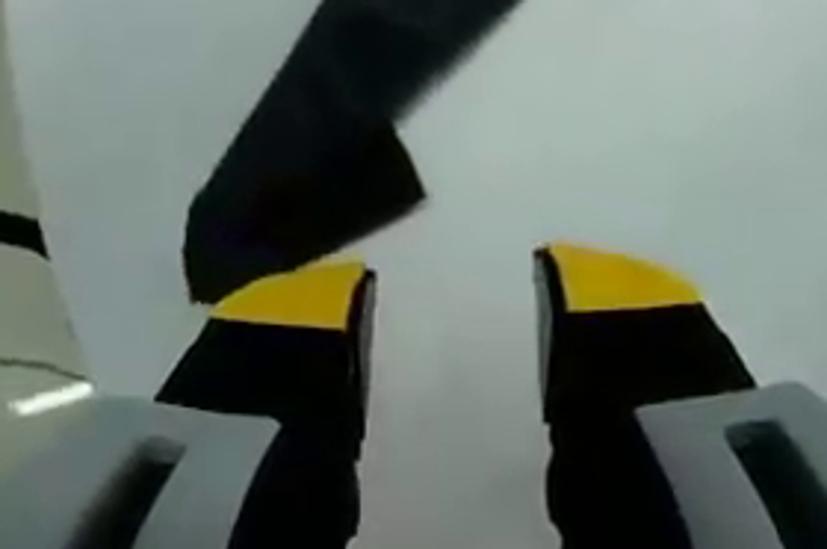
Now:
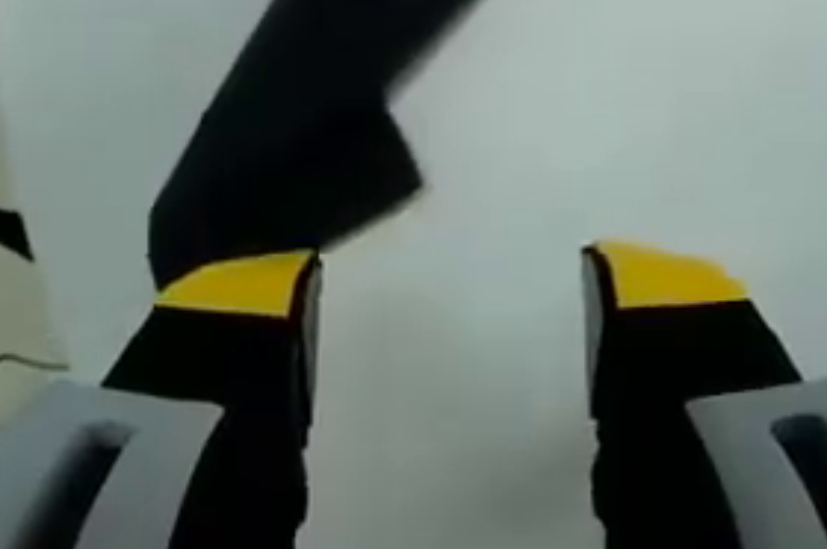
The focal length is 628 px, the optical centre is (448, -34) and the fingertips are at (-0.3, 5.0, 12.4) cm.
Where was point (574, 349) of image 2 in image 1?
[527, 352]
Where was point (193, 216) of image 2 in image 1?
[225, 228]
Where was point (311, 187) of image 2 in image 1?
[329, 201]
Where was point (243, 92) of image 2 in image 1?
[273, 117]
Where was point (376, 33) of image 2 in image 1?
[389, 67]
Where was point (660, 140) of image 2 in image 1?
[633, 170]
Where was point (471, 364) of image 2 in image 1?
[463, 360]
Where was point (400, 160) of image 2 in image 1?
[405, 177]
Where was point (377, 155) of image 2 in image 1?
[387, 173]
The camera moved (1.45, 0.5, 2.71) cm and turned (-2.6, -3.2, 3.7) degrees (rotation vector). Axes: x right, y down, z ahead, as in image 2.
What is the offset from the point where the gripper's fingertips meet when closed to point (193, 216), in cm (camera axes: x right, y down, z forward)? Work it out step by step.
Same point in image 1: (225, 228)
Lens distortion: large, but it has little effect on this depth
Without the rotation = (225, 228) rotated by (2.6, 3.2, -3.7) degrees = (283, 203)
Shift in x = 283 - 193 = 90 px
Pixels from centre = 283 - 448 = -165 px
Depth = (focal length * move right - pixels from centre * move ahead) / shift = (628 * 1.45 - (-165) * 2.71) / 90 = (910.6 - (-447.15)) / 90 = 1357.75 / 90 = 15.1 cm
Right of the camera ≈ -6.9 cm
Down from the camera ≈ 6.8 cm
From the fingertips = (right, down, depth) - fingertips = (-6.9, 6.8, 15.1) - (-0.3, 5.0, 12.4) = (-6.6, 1.8, 2.7) cm
Would closing now pinch that exact spot? no
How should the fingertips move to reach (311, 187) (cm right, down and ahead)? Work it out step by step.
Same point in image 1: (329, 201)
Lens distortion: large, but it has little effect on this depth
Without the rotation = (329, 201) rotated by (2.6, 3.2, -3.7) degrees = (381, 173)
Shift in x = 381 - 311 = 70 px
Pixels from centre = 381 - 448 = -67 px
Depth = (focal length * move right - pixels from centre * move ahead) / shift = (628 * 1.45 - (-67) * 2.71) / 70 = (910.6 - (-181.57)) / 70 = 1092.17 / 70 = 15.6 cm
Right of the camera ≈ -3.6 cm
Down from the camera ≈ 5.8 cm
From the fingertips = (right, down, depth) - fingertips = (-3.6, 5.8, 15.6) - (-0.3, 5.0, 12.4) = (-3.3, 0.8, 3.2) cm
Would closing now pinch that exact spot? no
